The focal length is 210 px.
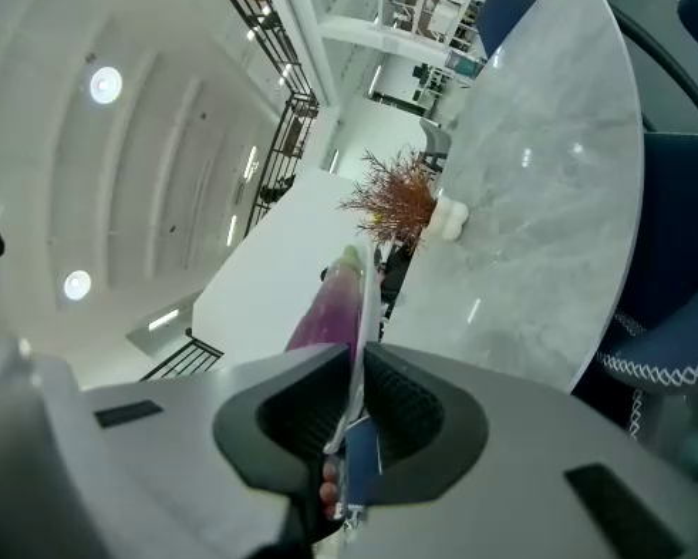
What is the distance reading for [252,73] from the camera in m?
4.173

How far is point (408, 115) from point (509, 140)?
644.5 centimetres

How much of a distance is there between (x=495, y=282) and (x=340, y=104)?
227.08 inches

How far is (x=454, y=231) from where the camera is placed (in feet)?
1.529

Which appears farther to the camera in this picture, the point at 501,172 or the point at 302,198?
the point at 302,198

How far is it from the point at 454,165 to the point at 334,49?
422.5 centimetres

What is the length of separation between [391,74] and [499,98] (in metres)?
8.061

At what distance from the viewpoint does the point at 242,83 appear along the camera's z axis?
13.728 feet

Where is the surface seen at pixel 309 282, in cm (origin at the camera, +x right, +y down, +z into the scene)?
(-69.1, 5.6, 373.2)

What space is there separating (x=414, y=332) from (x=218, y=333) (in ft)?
16.499

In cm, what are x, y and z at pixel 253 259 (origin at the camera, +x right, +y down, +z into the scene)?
(-175.3, -33.1, 378.7)

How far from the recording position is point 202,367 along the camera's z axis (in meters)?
4.247

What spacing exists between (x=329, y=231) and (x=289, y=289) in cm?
128.8

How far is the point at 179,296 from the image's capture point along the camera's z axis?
18.579 feet

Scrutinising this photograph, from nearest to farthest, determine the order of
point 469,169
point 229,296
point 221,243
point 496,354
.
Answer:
point 496,354, point 469,169, point 229,296, point 221,243

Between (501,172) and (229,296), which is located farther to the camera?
(229,296)

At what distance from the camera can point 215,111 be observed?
4.369 meters

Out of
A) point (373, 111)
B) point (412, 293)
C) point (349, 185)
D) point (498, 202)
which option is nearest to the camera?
point (498, 202)

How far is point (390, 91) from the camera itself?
540.0 centimetres

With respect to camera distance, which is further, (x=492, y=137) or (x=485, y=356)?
(x=492, y=137)

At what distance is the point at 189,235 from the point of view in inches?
236.67

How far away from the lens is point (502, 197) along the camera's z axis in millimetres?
328

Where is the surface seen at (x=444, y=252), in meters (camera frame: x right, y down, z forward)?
(0.258, -0.068, 0.546)
